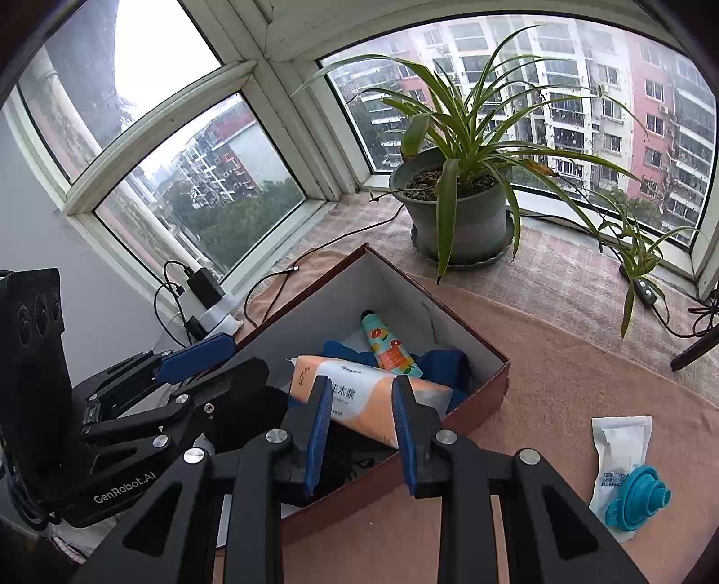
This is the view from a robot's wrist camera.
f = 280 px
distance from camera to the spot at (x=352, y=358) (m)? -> That's 0.280 metres.
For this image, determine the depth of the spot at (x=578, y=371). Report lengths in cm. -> 21.2 centimetres, roughly.
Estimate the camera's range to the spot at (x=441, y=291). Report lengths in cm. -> 33.8 centimetres from the camera.
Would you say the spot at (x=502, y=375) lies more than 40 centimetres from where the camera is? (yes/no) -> no
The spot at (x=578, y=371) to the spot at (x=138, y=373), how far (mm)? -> Straight line: 367 millimetres.
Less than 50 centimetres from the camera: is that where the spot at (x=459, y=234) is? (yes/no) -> yes
